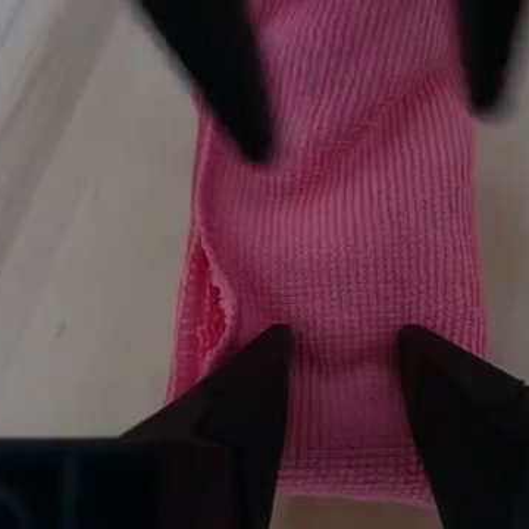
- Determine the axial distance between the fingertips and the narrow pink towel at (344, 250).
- 1.7 centimeters
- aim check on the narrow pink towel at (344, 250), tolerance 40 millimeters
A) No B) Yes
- B) Yes
